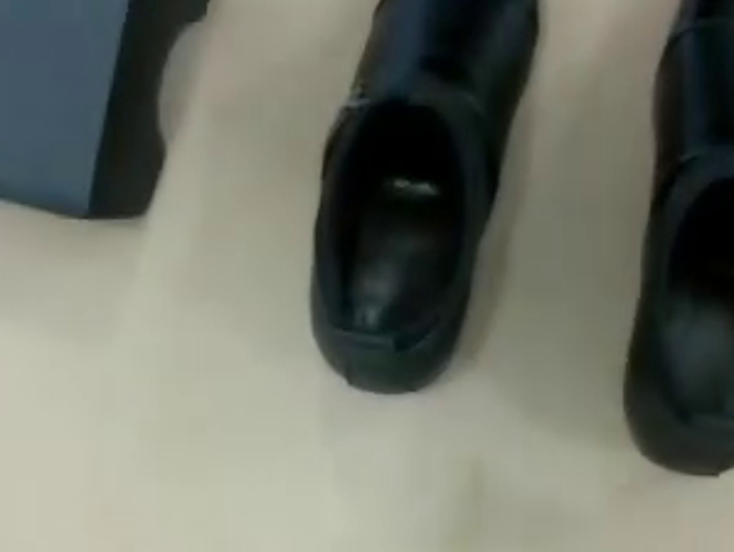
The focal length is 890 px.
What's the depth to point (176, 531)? 45.3 centimeters
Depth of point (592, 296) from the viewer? 43.8 centimeters
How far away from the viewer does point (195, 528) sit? 45.2 centimeters
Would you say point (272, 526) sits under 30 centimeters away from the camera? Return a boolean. False
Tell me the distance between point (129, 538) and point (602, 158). 32.0 centimeters
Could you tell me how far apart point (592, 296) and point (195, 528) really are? 23.7 centimeters
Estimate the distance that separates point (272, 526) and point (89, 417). 11.9 centimeters
